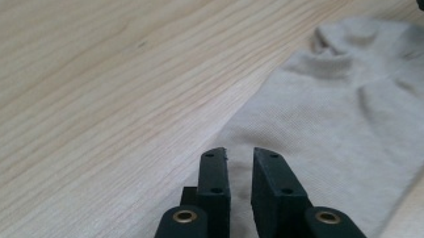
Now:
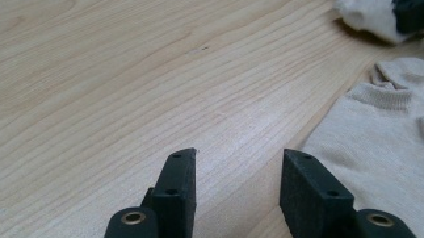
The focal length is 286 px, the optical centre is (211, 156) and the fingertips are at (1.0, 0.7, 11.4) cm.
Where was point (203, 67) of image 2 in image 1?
[137, 70]
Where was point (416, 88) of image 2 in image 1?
[361, 52]
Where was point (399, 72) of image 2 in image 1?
[342, 35]
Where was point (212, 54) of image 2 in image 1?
[149, 52]
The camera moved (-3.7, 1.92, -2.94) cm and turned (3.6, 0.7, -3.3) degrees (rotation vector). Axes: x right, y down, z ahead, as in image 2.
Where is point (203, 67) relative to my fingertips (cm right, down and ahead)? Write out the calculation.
In image 1: (137, 70)
Lens distortion: small
Corrected for the turn = (137, 70) rotated by (-3.6, -0.7, 3.3) degrees = (139, 85)
Parallax in x = 139 - 203 = -64 px
Pixels from centre = 139 - 211 = -72 px
Depth = (focal length × move right - pixels from centre × move ahead) / parallax = (286 × (-3.7) - (-72) × (-2.94)) / (-64) = (-1058.2 - 211.68) / (-64) = -1269.88 / (-64) = 19.8 cm
Right of the camera = (x - centre x) × depth / focal length = (203 - 211) × 19.8 / 286 = -0.6 cm
Down from the camera = (y - centre y) × depth / focal length = (67 - 156) × 19.8 / 286 = -6.2 cm
Offset = (right, down, depth) - fingertips = (-0.6, -6.2, 19.8) - (1.0, 0.7, 11.4) = (-1.6, -6.9, 8.4) cm
If I closed now, would that point be between the fingertips? no
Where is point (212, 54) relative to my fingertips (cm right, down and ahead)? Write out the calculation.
In image 1: (149, 52)
Lens distortion: small
Corrected for the turn = (149, 52) rotated by (-3.6, -0.7, 3.3) degrees = (152, 68)
Parallax in x = 152 - 212 = -60 px
Pixels from centre = 152 - 211 = -59 px
Depth = (focal length × move right - pixels from centre × move ahead) / parallax = (286 × (-3.7) - (-59) × (-2.94)) / (-60) = (-1058.2 - 173.46) / (-60) = -1231.66 / (-60) = 20.5 cm
Right of the camera = (x - centre x) × depth / focal length = (212 - 211) × 20.5 / 286 = 0.1 cm
Down from the camera = (y - centre y) × depth / focal length = (54 - 156) × 20.5 / 286 = -7.3 cm
Offset = (right, down, depth) - fingertips = (0.1, -7.3, 20.5) - (1.0, 0.7, 11.4) = (-0.9, -8.0, 9.1) cm
If I closed now, would that point be between the fingertips? no
